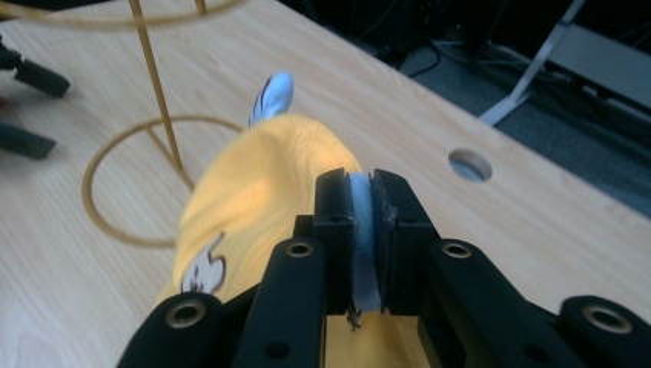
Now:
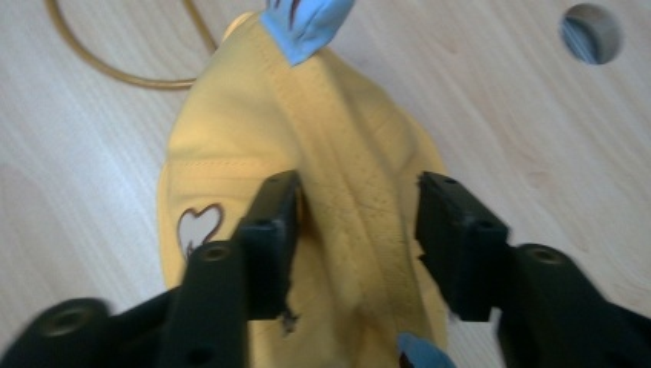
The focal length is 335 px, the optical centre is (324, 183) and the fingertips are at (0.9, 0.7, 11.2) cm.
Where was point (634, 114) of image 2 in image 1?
[522, 207]
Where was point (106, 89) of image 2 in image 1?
[126, 254]
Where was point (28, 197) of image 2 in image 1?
[44, 360]
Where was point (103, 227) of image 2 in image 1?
out of view
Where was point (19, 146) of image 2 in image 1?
[41, 314]
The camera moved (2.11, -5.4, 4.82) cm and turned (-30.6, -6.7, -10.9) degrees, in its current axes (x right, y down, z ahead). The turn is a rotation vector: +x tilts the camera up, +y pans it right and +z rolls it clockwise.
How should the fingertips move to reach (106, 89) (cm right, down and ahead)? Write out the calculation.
Same point in image 1: (126, 254)
Lens distortion: small
Without the rotation = (126, 254) rotated by (30.6, 6.7, 10.9) degrees = (174, 36)
Parallax in x = 174 - 106 = 68 px
Pixels from centre = 174 - 324 = -150 px
Depth = (focal length * move right - pixels from centre * move ahead) / parallax = (335 * 2.11 - (-150) * 4.82) / 68 = (706.85 - (-723)) / 68 = 1429.85 / 68 = 21.0 cm
Right of the camera: about -13.8 cm
Down from the camera: about -6.0 cm
Offset = (right, down, depth) - fingertips = (-13.8, -6.0, 21.0) - (0.9, 0.7, 11.2) = (-14.7, -6.7, 9.8) cm
If I closed now, would that point be between the fingertips? no
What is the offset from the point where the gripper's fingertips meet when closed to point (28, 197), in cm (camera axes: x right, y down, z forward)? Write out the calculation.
Same point in image 1: (44, 360)
Lens distortion: small
Without the rotation = (44, 360) rotated by (30.6, 6.7, 10.9) degrees = (115, 119)
Parallax in x = 115 - 28 = 87 px
Pixels from centre = 115 - 324 = -209 px
Depth = (focal length * move right - pixels from centre * move ahead) / parallax = (335 * 2.11 - (-209) * 4.82) / 87 = (706.85 - (-1007.38)) / 87 = 1714.23 / 87 = 19.7 cm
Right of the camera: about -17.6 cm
Down from the camera: about 0.8 cm
Offset = (right, down, depth) - fingertips = (-17.6, 0.8, 19.7) - (0.9, 0.7, 11.2) = (-18.5, 0.1, 8.5) cm
If I closed now, would that point be between the fingertips? no
